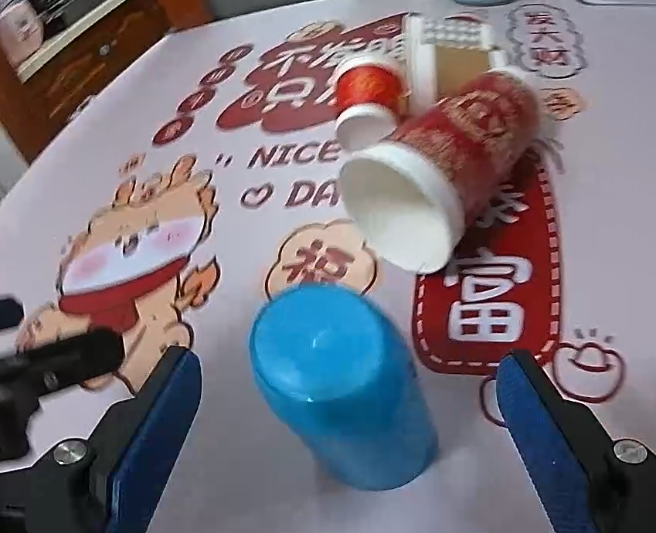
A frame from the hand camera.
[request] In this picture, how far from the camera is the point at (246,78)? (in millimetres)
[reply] The camera is separated from the point at (246,78) by 604 mm.
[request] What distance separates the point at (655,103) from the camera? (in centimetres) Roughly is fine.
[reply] The z-distance from the camera to the point at (655,103) is 35 cm.
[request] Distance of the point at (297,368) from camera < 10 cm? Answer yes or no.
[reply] No.
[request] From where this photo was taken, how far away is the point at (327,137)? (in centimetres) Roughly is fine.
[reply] The distance between the lens and the point at (327,137) is 45 cm.
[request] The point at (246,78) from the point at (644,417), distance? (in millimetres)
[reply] The 3D distance between the point at (246,78) and the point at (644,417) comes to 594 mm.
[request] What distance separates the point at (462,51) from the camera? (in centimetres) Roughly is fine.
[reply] The point at (462,51) lies at roughly 38 cm from the camera.
